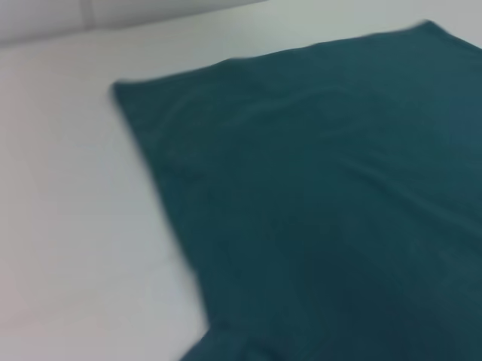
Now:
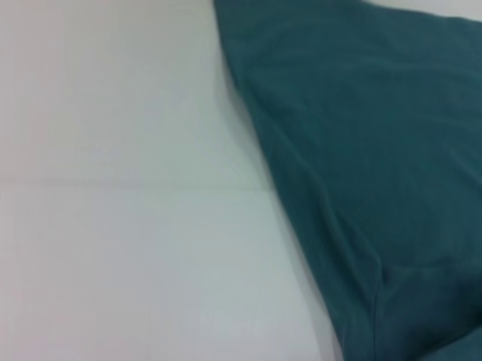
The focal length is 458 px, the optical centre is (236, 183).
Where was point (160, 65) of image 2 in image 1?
[85, 180]
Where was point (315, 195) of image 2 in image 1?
[244, 231]
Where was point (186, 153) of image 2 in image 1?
[132, 242]
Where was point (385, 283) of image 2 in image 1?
[317, 275]
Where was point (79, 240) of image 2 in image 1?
[73, 346]
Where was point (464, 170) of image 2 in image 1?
[348, 165]
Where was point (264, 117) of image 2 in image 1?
[184, 188]
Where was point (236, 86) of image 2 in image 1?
[153, 172]
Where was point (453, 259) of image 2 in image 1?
[360, 236]
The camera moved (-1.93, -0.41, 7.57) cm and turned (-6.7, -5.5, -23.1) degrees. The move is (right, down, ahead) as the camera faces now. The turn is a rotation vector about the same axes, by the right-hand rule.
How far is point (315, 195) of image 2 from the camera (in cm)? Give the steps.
Same point in image 1: (244, 231)
Lens distortion: small
Without the rotation = (244, 231) rotated by (6.7, 5.5, 23.1) degrees = (278, 187)
Disparity in x = 278 − 315 = -37 px
Pixels from centre = 278 − 236 = 42 px
Depth = (focal length × move right − pixels from centre × move ahead) / disparity = (458 × (-1.93) − 42 × 7.57) / (-37) = (-883.94 − 317.94) / (-37) = -1201.88 / (-37) = 32.5 cm
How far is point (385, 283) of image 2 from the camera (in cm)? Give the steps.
Same point in image 1: (317, 275)
Lens distortion: small
Without the rotation = (317, 275) rotated by (6.7, 5.5, 23.1) degrees = (328, 256)
Disparity in x = 328 − 385 = -57 px
Pixels from centre = 328 − 236 = 92 px
Depth = (focal length × move right − pixels from centre × move ahead) / disparity = (458 × (-1.93) − 92 × 7.57) / (-57) = (-883.94 − 696.44) / (-57) = -1580.38 / (-57) = 27.7 cm
